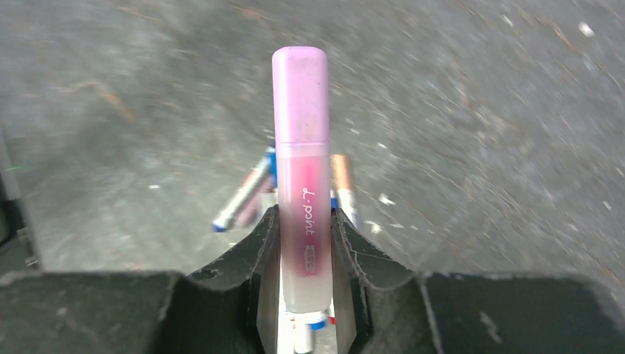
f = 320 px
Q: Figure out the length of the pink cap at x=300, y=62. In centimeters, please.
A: 3.9
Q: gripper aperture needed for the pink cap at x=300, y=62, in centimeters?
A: 2.3
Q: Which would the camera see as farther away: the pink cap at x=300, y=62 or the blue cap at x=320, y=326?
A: blue cap
